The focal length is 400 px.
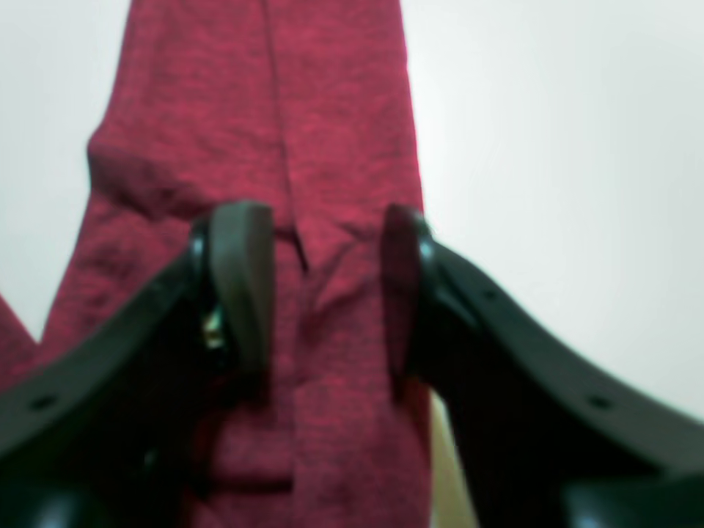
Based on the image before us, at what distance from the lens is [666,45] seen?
0.154 metres

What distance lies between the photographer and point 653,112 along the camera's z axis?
0.147 meters

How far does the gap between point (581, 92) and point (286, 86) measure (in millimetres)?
102

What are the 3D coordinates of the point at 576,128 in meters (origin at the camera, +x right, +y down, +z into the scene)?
(0.076, -0.046, 0.141)

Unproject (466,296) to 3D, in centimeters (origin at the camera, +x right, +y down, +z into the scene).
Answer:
(2.2, 0.6, 7.9)

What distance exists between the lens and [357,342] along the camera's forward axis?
108 mm

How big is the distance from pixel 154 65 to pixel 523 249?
0.134 metres

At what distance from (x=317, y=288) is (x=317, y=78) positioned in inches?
3.00

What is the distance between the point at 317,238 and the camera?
11.3 cm

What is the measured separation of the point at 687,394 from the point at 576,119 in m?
0.094

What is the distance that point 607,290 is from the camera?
0.131 metres

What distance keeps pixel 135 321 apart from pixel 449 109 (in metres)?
0.115

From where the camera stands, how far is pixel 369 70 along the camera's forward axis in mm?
138

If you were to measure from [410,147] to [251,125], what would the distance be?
0.174ft

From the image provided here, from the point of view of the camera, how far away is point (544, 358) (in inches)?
2.54

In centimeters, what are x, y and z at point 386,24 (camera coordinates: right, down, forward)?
(1.2, -8.3, 14.1)

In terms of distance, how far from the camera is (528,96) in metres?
0.141

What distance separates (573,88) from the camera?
14.4 centimetres
